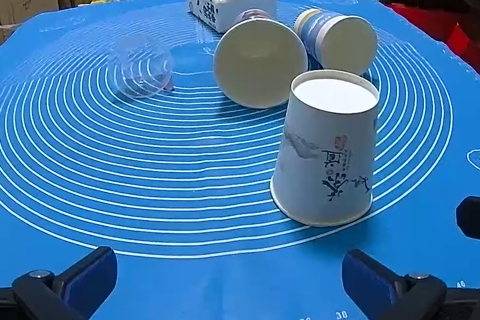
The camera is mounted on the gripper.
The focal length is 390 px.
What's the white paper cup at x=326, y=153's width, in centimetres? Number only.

5.6

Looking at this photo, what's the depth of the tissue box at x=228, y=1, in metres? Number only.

0.468

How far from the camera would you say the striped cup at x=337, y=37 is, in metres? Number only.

0.354

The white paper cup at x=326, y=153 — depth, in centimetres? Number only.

20.4

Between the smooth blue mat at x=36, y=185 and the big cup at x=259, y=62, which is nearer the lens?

smooth blue mat

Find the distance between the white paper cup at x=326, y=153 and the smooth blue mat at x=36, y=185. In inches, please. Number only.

8.4

